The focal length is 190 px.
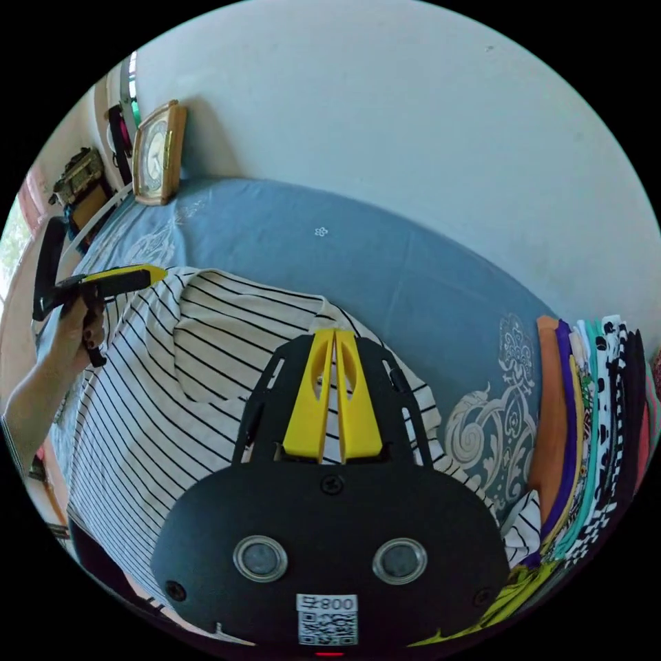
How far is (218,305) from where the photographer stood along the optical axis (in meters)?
0.314

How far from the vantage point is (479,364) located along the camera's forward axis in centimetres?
30.2

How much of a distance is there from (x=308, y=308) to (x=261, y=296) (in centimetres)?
8.7

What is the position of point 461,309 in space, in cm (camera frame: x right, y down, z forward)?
(25.9, -5.8, 34.4)

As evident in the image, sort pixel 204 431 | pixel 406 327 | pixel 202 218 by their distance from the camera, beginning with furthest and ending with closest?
pixel 202 218 > pixel 406 327 > pixel 204 431

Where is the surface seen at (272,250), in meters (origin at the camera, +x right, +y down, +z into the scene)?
(-0.130, -0.182, 0.372)

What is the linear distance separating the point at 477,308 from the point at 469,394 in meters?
0.191

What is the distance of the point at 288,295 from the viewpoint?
328 mm

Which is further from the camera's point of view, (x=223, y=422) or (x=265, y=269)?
(x=265, y=269)

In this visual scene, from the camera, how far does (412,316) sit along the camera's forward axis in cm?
33.0

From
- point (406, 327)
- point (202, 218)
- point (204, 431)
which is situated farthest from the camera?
point (202, 218)

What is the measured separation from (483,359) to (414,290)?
0.191 metres

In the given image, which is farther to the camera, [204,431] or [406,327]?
[406,327]

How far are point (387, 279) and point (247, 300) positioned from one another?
0.264m

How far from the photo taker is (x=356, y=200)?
460 mm

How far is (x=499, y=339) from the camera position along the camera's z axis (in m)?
0.324

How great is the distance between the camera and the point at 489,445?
246mm

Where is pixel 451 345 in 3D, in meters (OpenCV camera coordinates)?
(0.211, 0.013, 0.313)

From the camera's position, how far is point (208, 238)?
391mm

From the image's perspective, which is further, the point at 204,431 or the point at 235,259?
the point at 235,259

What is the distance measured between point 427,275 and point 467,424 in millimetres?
298

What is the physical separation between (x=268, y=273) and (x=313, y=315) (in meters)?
0.133

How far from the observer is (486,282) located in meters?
0.381
